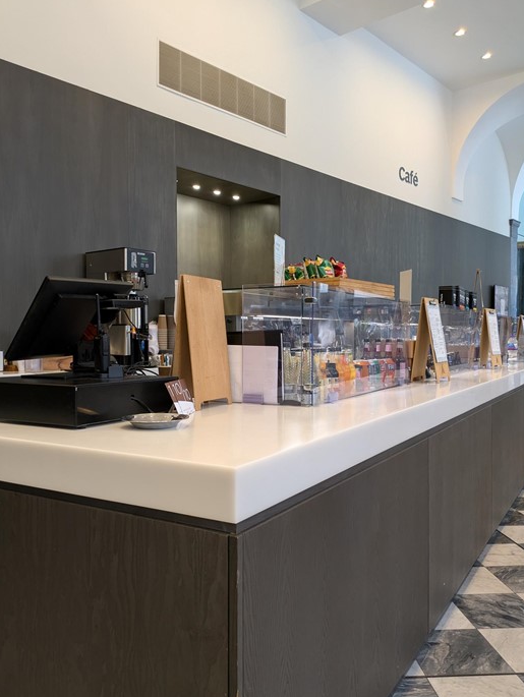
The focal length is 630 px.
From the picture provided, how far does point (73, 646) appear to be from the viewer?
1.16m

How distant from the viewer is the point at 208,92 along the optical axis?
4927 millimetres

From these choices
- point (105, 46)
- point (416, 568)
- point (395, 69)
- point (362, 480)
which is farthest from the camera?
point (395, 69)

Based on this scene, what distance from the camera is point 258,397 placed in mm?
1930

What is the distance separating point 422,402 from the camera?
6.38 feet

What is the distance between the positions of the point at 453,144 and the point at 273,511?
29.3 feet

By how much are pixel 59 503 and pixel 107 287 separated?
0.59m

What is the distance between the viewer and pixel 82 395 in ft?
4.41

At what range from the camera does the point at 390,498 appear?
1.63 meters

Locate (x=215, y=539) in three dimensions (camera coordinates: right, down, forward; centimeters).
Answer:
(-8, 31, 101)

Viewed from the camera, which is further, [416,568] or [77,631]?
[416,568]

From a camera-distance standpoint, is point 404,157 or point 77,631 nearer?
point 77,631

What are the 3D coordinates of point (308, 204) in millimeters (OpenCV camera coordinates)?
(450, -1390, 6065)

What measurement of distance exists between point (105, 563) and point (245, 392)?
90 cm

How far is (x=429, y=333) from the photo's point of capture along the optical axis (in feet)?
9.33

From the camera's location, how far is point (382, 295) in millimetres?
2741

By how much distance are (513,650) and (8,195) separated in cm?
330

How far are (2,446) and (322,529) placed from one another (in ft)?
2.18

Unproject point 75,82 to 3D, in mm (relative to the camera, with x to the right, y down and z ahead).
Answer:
(-1174, -1674, 3952)

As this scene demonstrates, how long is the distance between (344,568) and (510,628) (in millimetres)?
1274

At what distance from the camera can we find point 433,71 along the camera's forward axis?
27.1 feet

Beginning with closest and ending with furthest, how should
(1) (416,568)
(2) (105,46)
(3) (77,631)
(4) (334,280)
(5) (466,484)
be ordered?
(3) (77,631) → (1) (416,568) → (5) (466,484) → (4) (334,280) → (2) (105,46)

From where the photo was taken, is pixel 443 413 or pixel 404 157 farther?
pixel 404 157
